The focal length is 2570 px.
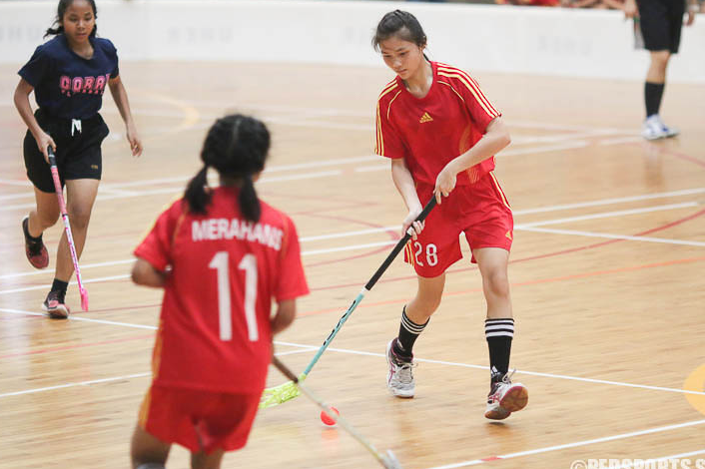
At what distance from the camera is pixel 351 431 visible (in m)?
8.36

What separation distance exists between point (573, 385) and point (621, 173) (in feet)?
36.0

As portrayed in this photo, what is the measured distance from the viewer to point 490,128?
10446 millimetres

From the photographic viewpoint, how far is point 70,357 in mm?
12523

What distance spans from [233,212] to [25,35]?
34.2m

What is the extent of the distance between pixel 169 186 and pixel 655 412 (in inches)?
475

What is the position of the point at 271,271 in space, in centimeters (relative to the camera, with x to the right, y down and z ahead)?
(-23, 11, 726)

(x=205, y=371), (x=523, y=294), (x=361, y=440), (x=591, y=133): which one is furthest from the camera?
(x=591, y=133)

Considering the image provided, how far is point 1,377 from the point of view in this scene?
1195 cm

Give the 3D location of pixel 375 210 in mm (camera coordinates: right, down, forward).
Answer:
(180, -187, 19672)

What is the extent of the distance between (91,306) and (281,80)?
22.2 meters

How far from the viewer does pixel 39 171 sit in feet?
46.2

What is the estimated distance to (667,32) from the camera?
2461cm

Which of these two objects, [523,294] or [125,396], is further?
[523,294]

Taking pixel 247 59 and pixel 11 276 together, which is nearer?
pixel 11 276

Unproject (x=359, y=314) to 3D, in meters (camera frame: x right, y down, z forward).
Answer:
(0.04, 0.44, 13.94)

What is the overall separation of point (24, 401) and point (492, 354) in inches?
85.2

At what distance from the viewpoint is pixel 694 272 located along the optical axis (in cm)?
1530

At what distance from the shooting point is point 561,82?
3497 centimetres

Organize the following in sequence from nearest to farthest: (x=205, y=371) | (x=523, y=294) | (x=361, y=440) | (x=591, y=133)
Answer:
(x=205, y=371) → (x=361, y=440) → (x=523, y=294) → (x=591, y=133)

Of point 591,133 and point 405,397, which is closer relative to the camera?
point 405,397

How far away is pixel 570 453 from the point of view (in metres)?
9.58

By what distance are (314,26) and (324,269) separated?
2534cm
